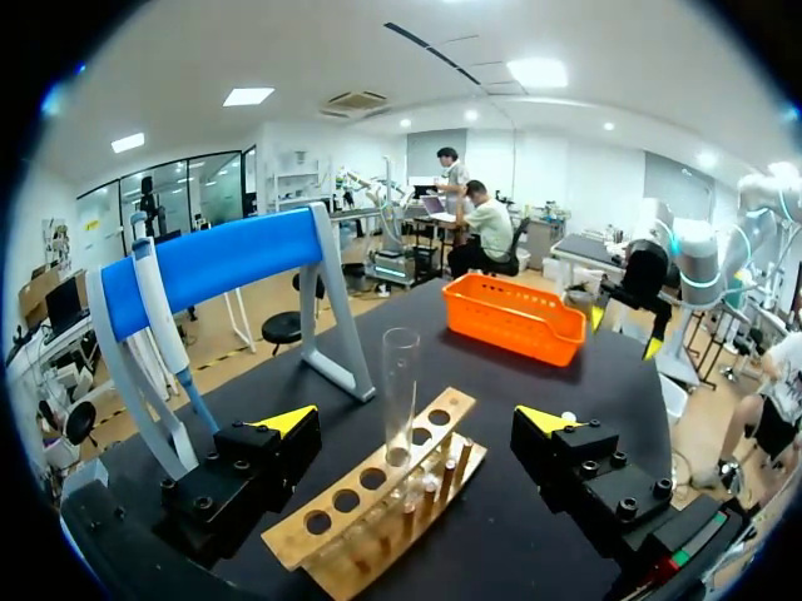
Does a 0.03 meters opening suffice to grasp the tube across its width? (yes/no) Yes.
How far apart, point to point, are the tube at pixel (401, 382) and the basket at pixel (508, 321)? Around 0.361 meters.
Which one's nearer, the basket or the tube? The tube.
